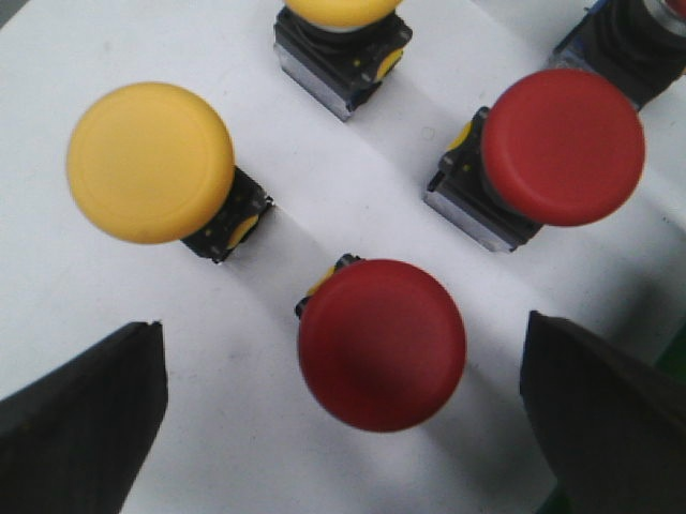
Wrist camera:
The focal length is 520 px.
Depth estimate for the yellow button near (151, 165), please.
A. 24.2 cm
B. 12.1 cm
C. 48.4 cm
B
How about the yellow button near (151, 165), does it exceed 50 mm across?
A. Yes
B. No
B
